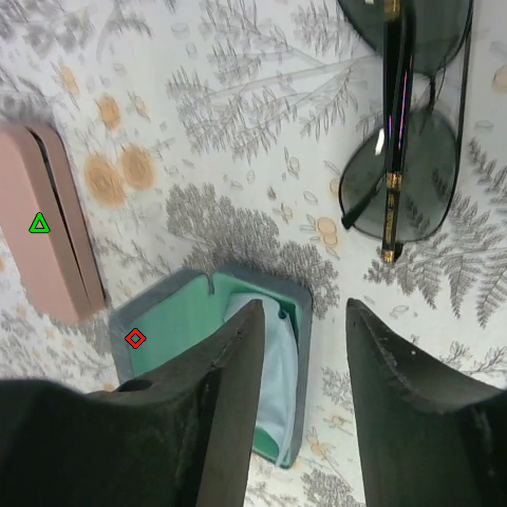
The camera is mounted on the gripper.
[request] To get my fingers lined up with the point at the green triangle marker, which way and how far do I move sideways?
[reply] Left: 196mm.
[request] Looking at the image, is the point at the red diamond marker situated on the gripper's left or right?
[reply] Left.
